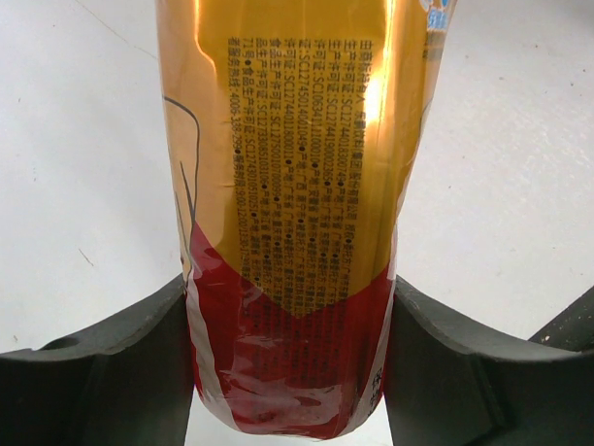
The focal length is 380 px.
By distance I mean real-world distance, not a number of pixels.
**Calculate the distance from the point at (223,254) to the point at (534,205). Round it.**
Straight line: 0.23 m.

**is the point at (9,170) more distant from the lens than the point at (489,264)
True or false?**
True.

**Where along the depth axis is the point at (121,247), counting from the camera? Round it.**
Depth: 0.35 m.

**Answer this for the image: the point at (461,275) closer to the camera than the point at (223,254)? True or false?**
False.

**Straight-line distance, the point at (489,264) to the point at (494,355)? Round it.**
My estimate is 0.22 m.

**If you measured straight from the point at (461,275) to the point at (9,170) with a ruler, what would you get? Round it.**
approx 0.45 m

